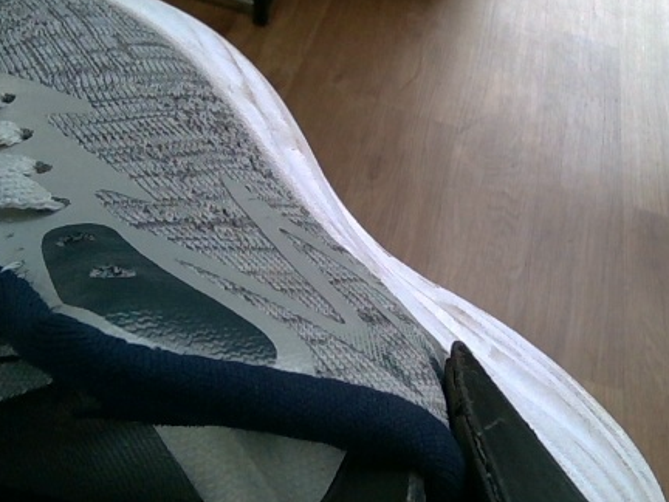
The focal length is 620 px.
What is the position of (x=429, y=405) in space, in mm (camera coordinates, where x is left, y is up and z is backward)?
(-12, -20, -78)

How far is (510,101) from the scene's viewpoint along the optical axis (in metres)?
0.863

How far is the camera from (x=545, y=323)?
2.227 feet

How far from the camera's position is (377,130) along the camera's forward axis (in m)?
0.792

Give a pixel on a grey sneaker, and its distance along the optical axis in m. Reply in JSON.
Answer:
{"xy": [154, 202], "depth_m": 0.112}

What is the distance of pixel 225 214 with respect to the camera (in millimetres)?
114

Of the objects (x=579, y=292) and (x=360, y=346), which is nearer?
(x=360, y=346)

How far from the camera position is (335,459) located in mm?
72

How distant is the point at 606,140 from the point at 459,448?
0.882m

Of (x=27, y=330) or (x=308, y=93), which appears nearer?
(x=27, y=330)

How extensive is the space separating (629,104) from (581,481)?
2.990 feet

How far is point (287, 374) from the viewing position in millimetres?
70

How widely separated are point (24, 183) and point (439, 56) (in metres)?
0.864

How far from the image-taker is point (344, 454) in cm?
7.1

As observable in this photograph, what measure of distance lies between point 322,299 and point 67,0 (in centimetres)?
11.8

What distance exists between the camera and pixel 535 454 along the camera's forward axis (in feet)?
0.230

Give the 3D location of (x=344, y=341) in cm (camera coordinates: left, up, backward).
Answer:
(-0.1, -1.2, -8.2)

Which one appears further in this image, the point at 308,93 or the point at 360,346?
the point at 308,93
